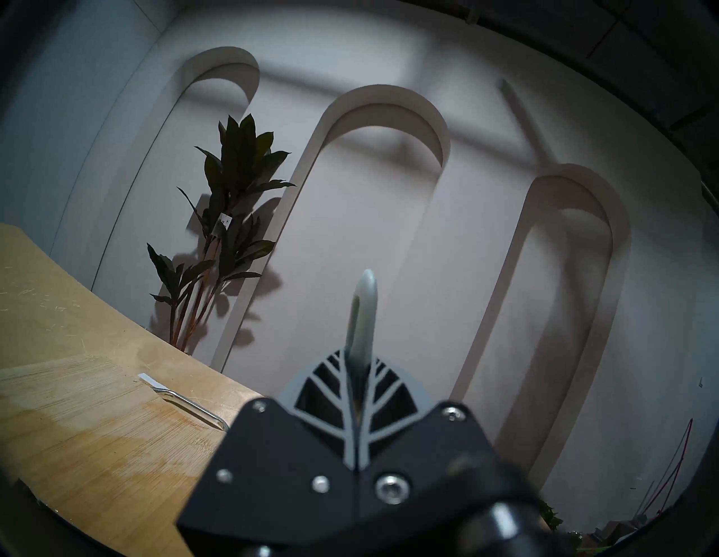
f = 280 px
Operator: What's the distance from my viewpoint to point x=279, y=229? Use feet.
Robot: Estimated at 5.6 ft.
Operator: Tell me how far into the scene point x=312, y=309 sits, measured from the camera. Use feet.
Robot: Estimated at 5.5 ft.
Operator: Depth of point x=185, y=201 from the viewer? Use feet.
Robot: About 5.9 ft from the camera.
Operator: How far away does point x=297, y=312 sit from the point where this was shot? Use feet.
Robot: 5.6 ft, roughly.
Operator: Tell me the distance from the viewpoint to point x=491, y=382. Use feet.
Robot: Roughly 5.2 ft.
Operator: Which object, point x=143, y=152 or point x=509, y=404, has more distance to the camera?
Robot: Point x=143, y=152, it's more distant.
